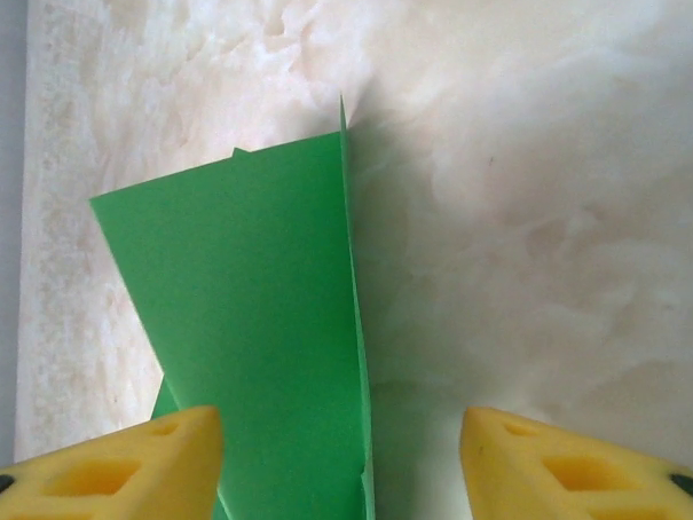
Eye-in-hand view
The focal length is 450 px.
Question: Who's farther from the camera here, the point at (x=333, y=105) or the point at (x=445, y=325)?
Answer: The point at (x=333, y=105)

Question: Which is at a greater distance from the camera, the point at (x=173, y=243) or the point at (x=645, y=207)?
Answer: The point at (x=173, y=243)

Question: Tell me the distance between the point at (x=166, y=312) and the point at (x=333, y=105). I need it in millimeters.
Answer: Approximately 88 millimetres

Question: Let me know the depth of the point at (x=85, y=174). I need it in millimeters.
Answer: Approximately 369 millimetres

